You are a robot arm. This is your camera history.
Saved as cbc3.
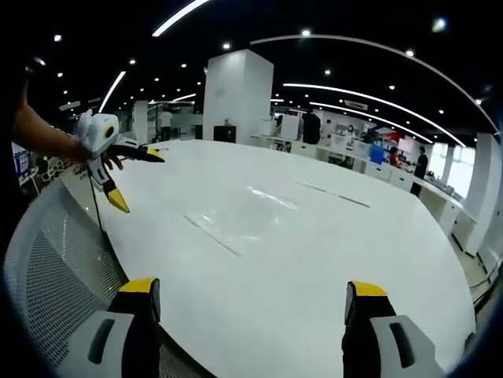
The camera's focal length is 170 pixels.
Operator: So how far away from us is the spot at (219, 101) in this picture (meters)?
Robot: around 2.24m
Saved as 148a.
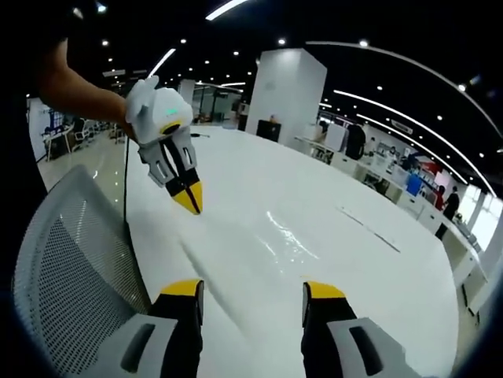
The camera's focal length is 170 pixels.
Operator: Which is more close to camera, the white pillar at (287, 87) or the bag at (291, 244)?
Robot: the bag
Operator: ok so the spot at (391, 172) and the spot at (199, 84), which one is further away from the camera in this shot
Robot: the spot at (199, 84)
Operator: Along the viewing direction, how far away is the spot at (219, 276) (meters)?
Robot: around 0.24m
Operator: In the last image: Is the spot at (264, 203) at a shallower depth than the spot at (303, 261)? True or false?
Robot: false
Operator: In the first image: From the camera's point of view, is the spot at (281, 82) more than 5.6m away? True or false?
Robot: false
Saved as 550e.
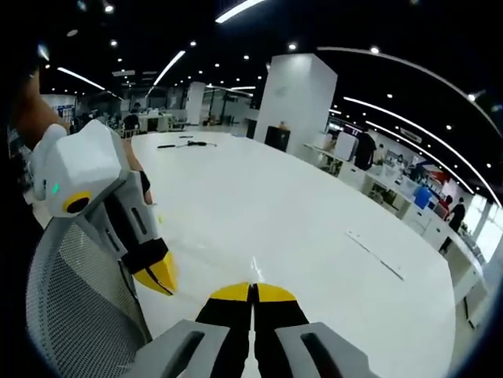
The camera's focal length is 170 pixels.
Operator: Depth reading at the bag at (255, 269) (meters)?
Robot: around 0.31m
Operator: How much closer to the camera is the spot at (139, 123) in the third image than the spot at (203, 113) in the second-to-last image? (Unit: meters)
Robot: 1.48m
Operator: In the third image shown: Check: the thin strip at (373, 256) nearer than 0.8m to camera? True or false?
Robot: true
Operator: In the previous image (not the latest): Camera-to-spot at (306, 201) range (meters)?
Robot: around 0.53m
